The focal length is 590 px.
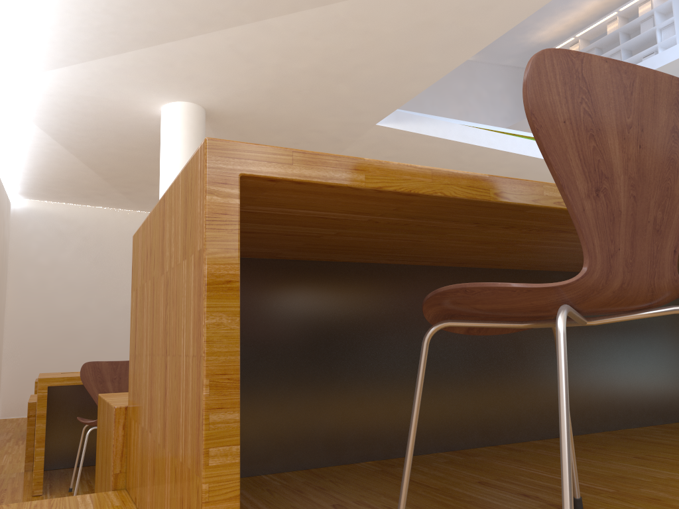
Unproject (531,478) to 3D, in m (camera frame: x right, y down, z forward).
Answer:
(0.45, 0.53, 1.38)

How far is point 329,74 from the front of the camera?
536 centimetres

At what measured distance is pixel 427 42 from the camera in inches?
195

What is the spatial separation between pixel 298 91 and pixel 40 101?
2406 mm

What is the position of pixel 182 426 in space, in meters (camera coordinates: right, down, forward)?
(-0.23, 0.25, 0.85)

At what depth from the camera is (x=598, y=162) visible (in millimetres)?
772

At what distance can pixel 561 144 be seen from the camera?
0.75 m

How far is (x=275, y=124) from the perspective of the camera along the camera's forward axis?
20.8 ft

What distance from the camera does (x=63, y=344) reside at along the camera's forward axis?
8865 mm

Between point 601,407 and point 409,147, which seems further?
point 409,147

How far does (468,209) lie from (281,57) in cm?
434

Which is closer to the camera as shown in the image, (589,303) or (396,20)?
(589,303)

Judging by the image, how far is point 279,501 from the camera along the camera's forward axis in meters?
1.24

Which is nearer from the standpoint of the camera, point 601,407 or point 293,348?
point 293,348

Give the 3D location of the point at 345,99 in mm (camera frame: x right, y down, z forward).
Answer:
(63, -1549, 5857)

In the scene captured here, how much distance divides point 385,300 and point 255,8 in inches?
131

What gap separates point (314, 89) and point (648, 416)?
14.1 feet

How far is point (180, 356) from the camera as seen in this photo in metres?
0.89

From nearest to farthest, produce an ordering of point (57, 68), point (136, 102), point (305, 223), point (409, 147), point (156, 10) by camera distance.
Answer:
point (305, 223), point (156, 10), point (57, 68), point (136, 102), point (409, 147)

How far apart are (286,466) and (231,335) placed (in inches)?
34.2

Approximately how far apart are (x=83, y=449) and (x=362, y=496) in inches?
84.6

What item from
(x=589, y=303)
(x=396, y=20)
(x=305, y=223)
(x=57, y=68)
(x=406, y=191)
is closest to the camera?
(x=589, y=303)

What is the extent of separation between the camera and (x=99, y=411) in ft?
5.81
